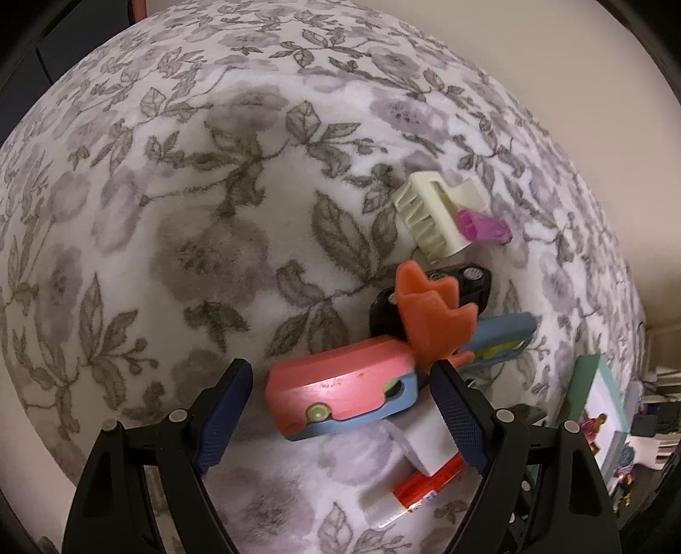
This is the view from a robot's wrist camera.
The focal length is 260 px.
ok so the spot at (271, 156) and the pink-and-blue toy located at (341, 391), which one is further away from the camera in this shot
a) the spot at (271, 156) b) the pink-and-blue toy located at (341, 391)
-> a
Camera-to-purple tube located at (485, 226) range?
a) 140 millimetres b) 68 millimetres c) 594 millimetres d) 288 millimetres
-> a
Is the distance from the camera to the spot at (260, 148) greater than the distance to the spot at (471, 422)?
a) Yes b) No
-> a
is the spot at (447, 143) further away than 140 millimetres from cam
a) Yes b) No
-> a
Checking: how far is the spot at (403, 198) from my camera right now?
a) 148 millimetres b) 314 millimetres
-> a
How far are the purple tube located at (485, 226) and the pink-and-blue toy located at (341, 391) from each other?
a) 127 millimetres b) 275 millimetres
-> a
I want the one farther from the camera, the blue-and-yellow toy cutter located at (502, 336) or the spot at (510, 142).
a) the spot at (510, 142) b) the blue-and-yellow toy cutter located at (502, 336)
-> a
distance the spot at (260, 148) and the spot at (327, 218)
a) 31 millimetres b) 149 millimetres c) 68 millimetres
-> c
